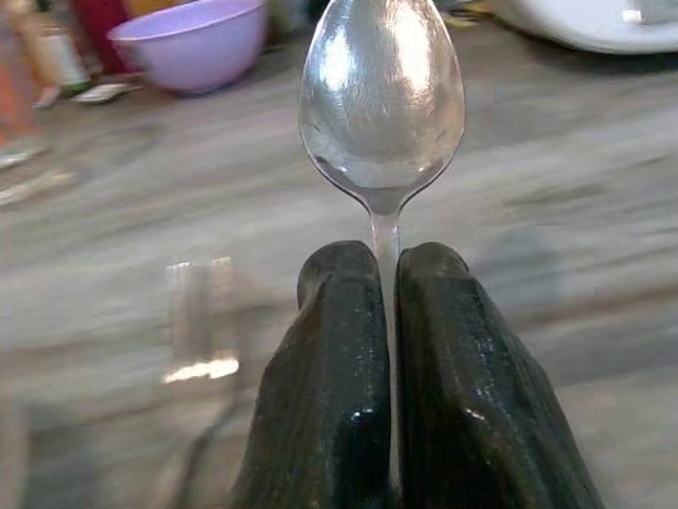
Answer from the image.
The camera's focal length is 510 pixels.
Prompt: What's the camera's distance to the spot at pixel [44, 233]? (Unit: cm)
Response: Approximately 29 cm

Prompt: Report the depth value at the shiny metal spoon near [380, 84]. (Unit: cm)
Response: Approximately 12 cm

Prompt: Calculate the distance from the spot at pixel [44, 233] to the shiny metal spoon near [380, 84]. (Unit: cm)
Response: Approximately 25 cm

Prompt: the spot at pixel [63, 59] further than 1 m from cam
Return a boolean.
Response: False

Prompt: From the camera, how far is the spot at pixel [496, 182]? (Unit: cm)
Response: Approximately 24 cm

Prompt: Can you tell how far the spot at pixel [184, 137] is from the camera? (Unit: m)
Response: Approximately 0.38 m

